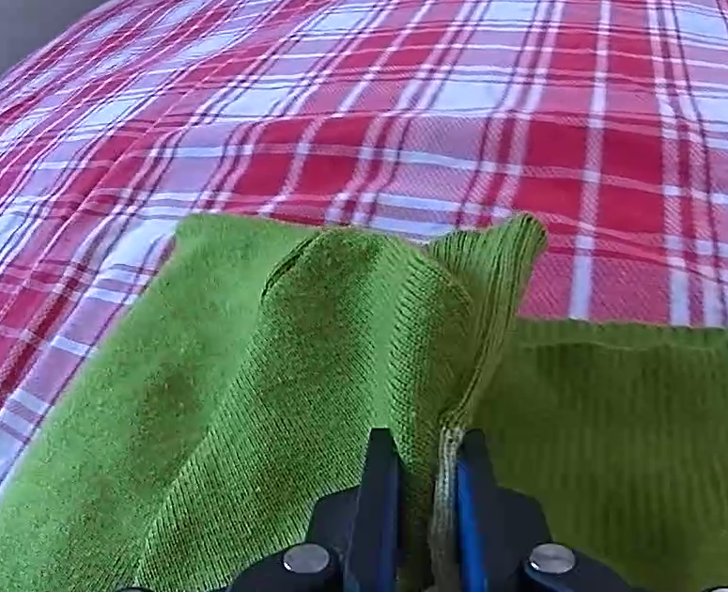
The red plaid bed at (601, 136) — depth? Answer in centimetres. Close to 28 cm.
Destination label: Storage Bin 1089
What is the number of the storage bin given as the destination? The destination is storage bin number 1089.
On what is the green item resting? The green item is resting on a surface covered with red and white plaid fabric.
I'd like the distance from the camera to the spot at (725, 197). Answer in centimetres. Depth: 23 cm.
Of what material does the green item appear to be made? Knitted fabric
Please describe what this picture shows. The picture shows a two-fingered gripper at a green knitted garment that lies on red and white plaid fabric.
